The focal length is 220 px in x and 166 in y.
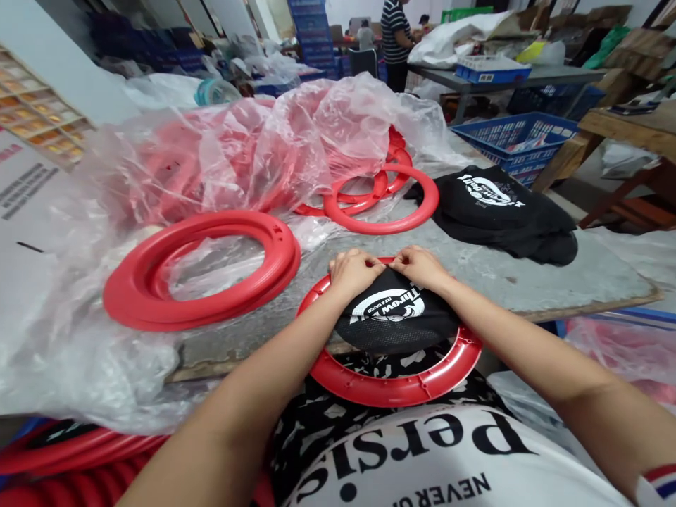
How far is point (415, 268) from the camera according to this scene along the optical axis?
0.34 meters

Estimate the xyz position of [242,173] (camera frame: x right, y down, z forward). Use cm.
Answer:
(-21.0, -24.1, 55.6)

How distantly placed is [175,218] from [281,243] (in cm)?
29.0

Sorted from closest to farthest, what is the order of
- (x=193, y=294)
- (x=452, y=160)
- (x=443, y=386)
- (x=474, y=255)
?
(x=443, y=386) < (x=474, y=255) < (x=193, y=294) < (x=452, y=160)

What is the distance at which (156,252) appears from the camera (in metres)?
0.50

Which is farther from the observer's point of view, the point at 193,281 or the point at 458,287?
the point at 193,281

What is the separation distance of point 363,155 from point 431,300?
52.2 cm

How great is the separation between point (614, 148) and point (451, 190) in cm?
231.5

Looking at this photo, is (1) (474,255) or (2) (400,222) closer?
(1) (474,255)

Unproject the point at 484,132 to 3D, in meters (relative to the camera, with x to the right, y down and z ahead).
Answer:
(1.069, -1.177, 1.442)

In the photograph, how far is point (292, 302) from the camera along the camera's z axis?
0.44 meters

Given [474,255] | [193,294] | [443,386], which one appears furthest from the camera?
[193,294]

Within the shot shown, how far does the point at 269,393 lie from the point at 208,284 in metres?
0.32

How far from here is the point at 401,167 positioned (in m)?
0.58

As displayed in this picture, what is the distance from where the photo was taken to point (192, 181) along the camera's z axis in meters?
0.56

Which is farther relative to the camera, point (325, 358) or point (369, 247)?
point (369, 247)

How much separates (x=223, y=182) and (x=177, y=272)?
25.8cm

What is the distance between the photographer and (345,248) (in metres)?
0.50

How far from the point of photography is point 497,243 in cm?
40.2

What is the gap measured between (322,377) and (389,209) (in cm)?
47.8

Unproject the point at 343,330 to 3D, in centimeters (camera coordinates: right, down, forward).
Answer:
(1.1, 16.8, 37.4)

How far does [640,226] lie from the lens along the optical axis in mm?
800

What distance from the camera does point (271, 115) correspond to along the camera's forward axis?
0.64 meters
